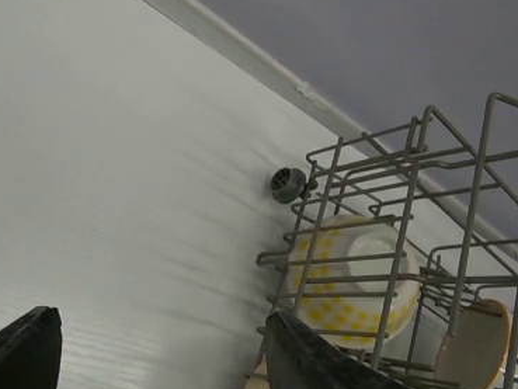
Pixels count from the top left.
For the next grasp on the speckled cream bowl located at (337, 312), shift left or shift right? Tell me briefly.
Easy: right.
Determine the axial distance between the fingertips and the speckled cream bowl located at (337, 312). Tell me briefly.
6.4 inches more.
